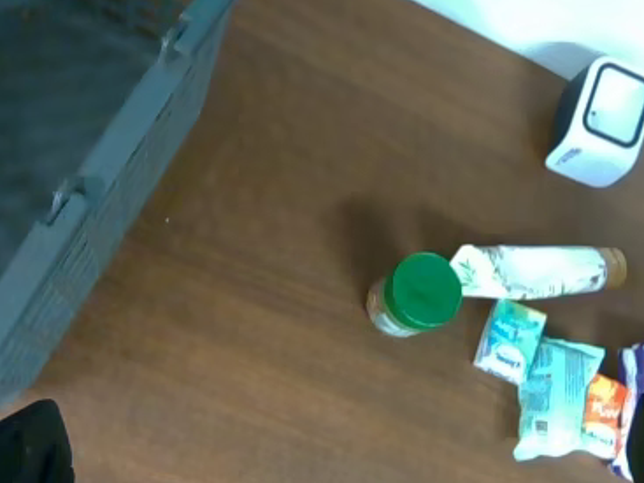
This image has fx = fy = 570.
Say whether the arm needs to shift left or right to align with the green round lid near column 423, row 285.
Right
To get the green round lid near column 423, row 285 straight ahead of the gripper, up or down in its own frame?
Down
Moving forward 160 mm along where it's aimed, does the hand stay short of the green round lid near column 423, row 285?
Yep
